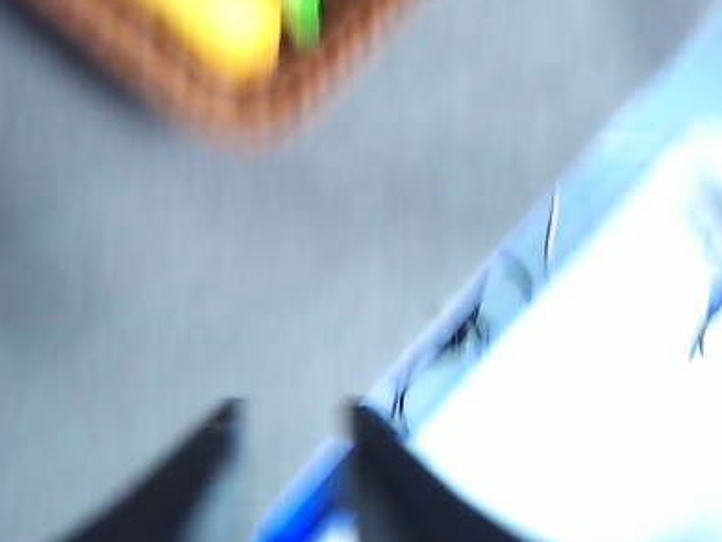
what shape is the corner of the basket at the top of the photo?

the corner is rounded.

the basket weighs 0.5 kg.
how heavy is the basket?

the basket weighs 0.5 kg.

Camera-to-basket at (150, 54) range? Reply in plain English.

369 millimeters, roughly.

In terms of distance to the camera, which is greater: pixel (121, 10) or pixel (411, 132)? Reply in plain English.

pixel (411, 132)

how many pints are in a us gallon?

there are 8 pints in a us gallon.

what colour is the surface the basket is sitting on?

grey

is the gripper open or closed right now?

it's open, with a gap between the two fingers.

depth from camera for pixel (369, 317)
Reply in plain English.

About 429 millimeters.

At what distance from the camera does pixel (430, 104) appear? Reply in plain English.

482 millimeters, roughly.

